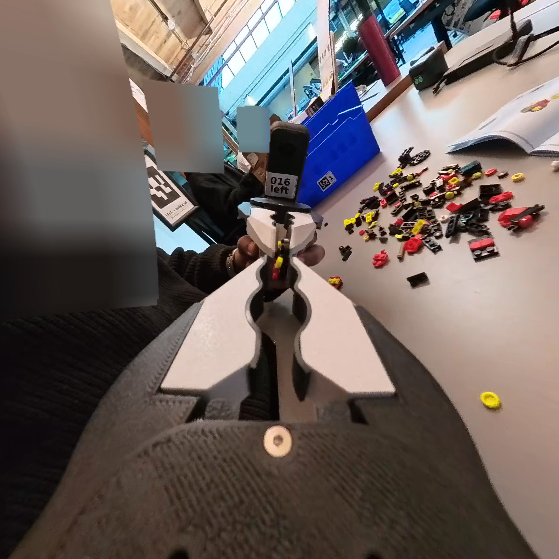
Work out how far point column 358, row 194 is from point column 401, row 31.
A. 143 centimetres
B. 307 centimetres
B
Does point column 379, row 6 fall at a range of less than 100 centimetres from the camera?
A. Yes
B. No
B
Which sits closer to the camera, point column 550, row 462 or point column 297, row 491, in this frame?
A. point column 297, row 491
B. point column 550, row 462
A
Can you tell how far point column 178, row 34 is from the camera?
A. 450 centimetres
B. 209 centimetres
A
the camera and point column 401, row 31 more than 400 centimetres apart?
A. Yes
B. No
B
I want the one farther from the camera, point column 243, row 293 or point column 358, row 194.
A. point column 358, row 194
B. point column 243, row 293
A
